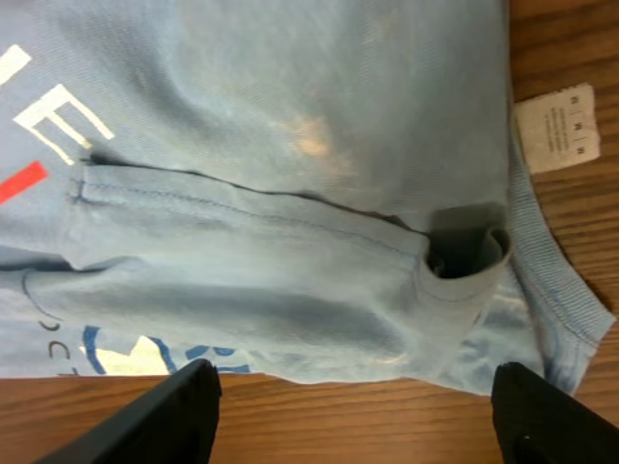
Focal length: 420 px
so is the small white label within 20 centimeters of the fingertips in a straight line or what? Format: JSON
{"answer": true}
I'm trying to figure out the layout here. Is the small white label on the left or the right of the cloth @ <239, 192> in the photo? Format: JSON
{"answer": "right"}
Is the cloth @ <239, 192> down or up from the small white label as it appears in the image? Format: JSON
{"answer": "down"}
